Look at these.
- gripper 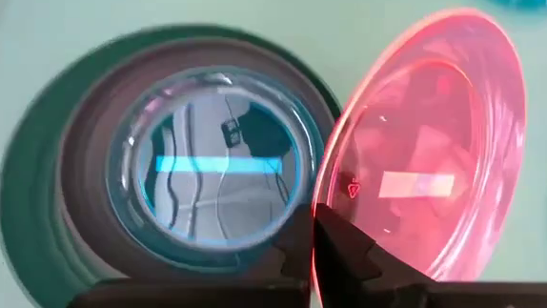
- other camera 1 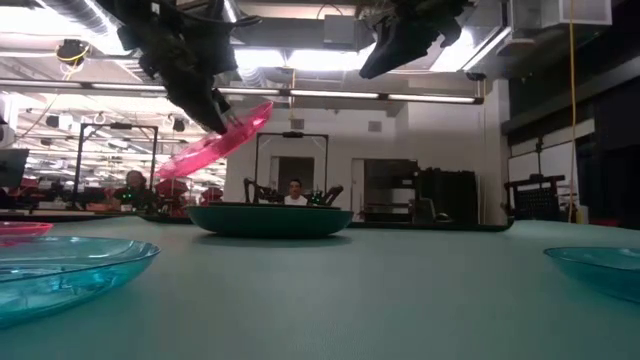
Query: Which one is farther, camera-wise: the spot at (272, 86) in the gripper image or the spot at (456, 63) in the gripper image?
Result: spot at (272, 86) in the gripper image
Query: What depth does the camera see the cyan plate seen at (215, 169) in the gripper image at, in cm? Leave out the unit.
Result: 23.0
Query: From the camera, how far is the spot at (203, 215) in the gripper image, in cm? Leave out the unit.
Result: 21.4
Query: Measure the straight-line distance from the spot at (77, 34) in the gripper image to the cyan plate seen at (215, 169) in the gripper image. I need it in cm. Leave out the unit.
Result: 20.1
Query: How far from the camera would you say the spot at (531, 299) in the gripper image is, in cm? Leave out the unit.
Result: 3.4
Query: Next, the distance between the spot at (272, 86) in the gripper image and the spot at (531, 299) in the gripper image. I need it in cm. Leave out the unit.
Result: 23.6
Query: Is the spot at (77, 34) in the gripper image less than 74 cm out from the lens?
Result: Yes
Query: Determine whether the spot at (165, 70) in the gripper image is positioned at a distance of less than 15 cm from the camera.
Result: No
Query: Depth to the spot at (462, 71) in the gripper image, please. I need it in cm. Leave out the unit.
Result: 12.9
